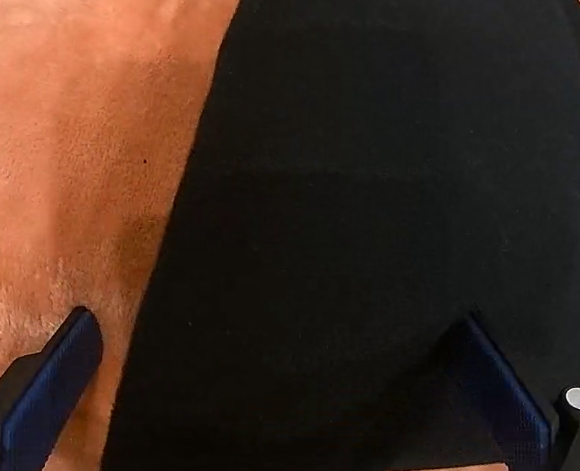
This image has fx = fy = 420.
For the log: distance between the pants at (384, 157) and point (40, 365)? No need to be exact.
9 centimeters
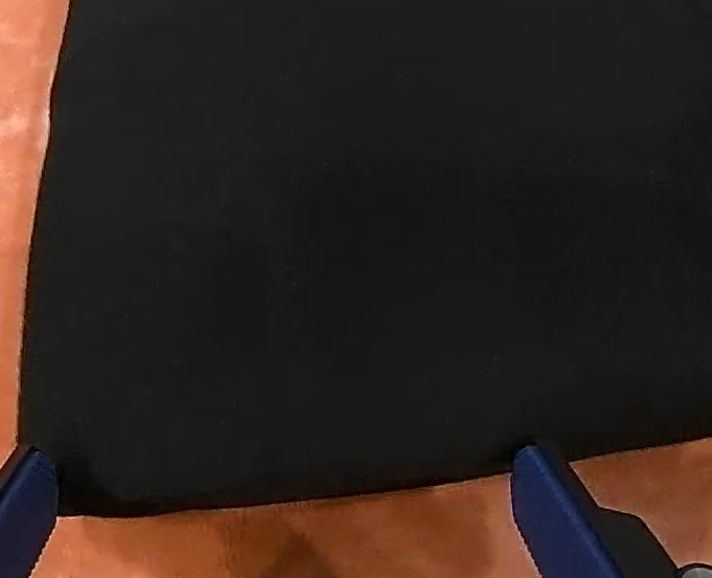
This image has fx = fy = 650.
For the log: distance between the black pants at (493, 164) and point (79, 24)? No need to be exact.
12 centimeters
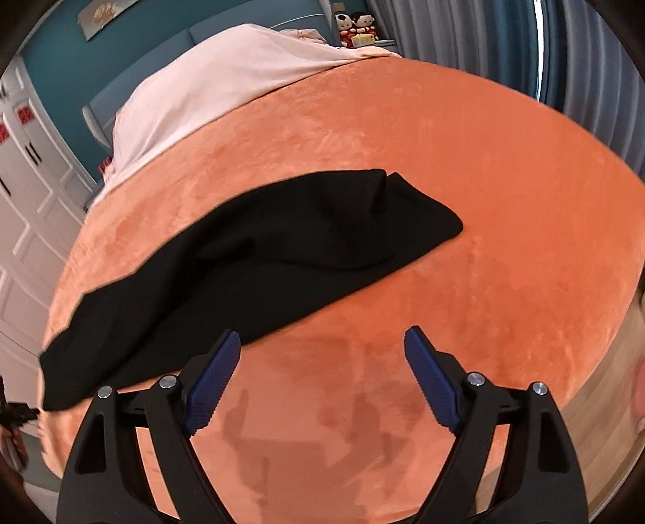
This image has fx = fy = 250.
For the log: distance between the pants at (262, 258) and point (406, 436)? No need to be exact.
23 centimeters
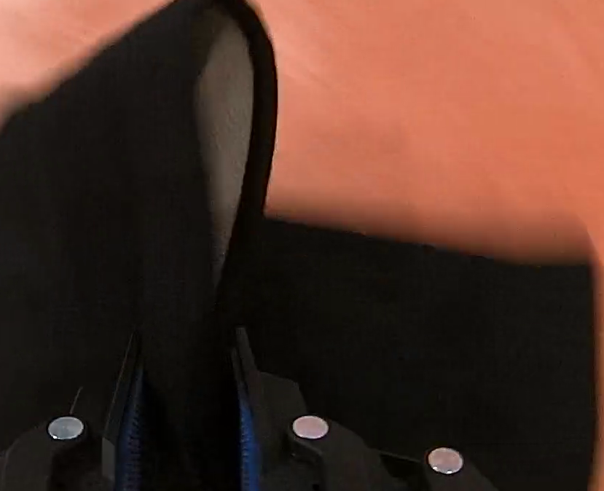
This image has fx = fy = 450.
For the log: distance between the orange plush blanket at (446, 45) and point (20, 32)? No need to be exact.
55 centimeters
